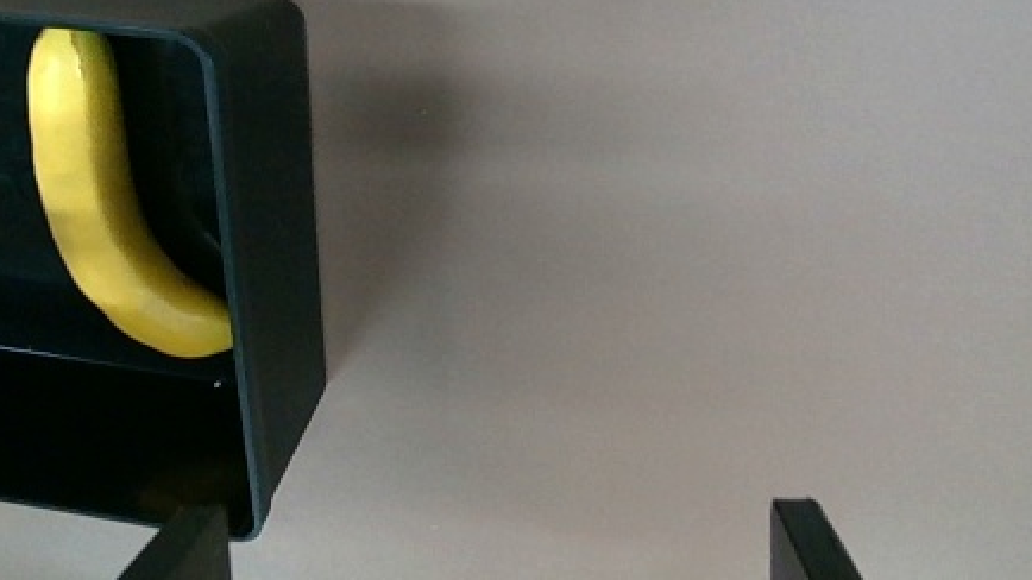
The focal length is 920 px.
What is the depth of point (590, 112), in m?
0.420
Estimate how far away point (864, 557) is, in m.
0.490
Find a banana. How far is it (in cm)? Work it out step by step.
Location: (120, 269)
Edges: (36, 41), (175, 354)
Size in pixels = sqrt((175 - 36)^2 + (354 - 41)^2) = 342 px
Real size ≈ 16.7 cm
Depth = focal length * real size / size in pixels = 920 * 16.7 / 342 = 44.9 cm
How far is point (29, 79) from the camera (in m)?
0.424
